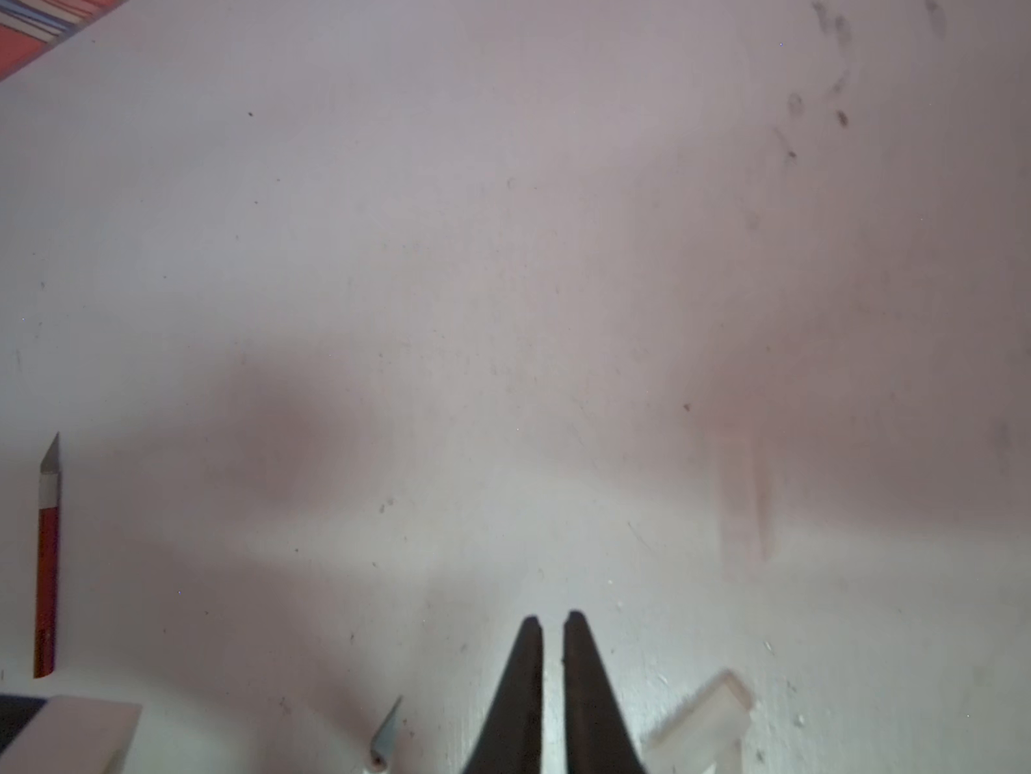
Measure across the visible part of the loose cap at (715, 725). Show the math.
Real span ≈ 2.9 cm
Edges: (658, 725), (750, 725)
Apparent span = 750 − 658 = 92 px
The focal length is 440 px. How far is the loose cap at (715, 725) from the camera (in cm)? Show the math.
Depth = focal length × real span / apparent span = 440 × 2.9 / 92 = 13.9 cm
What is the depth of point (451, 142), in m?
0.19
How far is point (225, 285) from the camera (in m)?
0.23
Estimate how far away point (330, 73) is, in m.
0.22
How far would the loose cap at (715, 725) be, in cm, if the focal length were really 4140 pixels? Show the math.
Depth = focal length × real span / apparent span = 4140 × 2.9 / 92 = 130.5 cm
